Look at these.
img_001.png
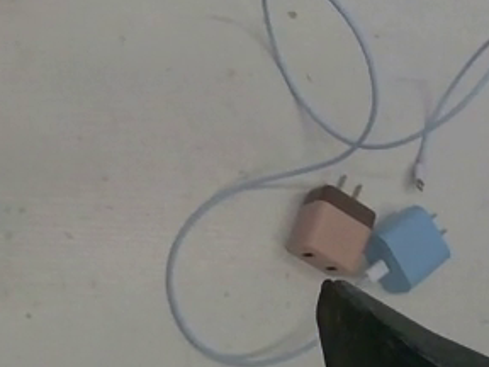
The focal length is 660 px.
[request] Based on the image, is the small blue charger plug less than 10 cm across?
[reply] yes
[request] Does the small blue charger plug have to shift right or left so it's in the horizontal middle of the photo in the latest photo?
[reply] left
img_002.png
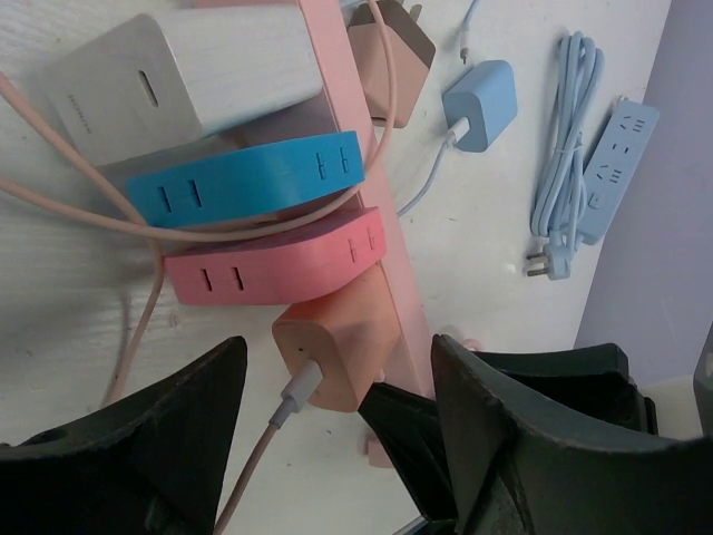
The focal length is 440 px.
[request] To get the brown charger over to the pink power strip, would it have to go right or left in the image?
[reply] left
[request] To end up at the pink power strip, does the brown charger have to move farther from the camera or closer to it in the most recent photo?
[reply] closer
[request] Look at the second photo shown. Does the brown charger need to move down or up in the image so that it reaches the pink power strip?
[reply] down
